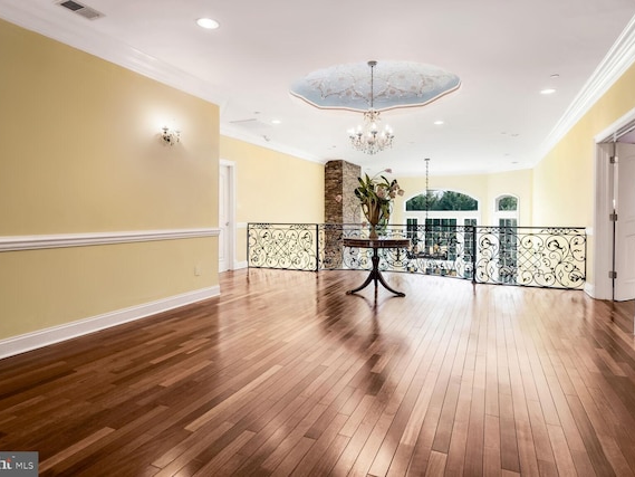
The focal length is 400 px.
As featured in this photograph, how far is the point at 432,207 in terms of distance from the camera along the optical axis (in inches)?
607

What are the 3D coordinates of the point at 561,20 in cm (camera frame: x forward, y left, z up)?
(352, -215, 191)

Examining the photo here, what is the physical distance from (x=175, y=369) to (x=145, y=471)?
48.8 inches

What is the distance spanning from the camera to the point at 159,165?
4.68 meters

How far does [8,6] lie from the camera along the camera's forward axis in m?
3.18

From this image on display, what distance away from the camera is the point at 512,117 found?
695 cm

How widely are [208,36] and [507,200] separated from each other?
12.6m

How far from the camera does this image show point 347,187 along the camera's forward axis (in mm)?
12163

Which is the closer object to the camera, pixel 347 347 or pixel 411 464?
pixel 411 464

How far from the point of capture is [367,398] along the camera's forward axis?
2.50 meters

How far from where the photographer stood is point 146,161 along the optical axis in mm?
4514

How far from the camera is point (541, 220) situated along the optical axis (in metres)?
10.4

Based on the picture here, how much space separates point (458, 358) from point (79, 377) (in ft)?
9.30

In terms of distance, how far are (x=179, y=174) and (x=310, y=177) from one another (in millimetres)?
6491

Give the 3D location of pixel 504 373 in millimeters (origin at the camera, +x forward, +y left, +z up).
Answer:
(2904, -1357, -977)

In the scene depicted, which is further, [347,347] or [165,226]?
[165,226]

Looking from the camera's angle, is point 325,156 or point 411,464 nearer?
point 411,464

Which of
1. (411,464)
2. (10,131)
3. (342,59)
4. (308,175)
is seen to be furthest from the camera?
(308,175)

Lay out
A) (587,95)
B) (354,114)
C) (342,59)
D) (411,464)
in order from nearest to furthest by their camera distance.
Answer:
(411,464)
(342,59)
(587,95)
(354,114)

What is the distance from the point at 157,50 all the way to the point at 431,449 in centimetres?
438

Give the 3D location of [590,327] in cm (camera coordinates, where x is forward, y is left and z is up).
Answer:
(411, -280, -91)

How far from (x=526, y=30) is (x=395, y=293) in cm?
346

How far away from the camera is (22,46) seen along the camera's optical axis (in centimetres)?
333
